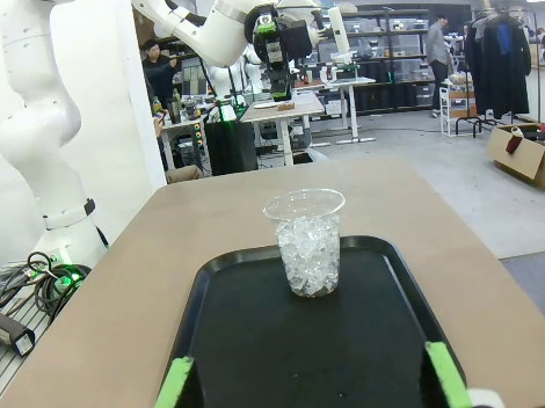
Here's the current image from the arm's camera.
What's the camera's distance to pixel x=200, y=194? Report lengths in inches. I'd say 36.9 in.
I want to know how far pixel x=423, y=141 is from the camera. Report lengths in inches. That's 177.7 in.
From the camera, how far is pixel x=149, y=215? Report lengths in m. About 0.879 m from the camera.
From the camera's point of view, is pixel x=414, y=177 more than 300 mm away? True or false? true
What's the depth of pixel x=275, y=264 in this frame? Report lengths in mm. Estimated at 568 mm.
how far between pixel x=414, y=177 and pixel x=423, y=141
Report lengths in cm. The distance is about 402.7 cm.
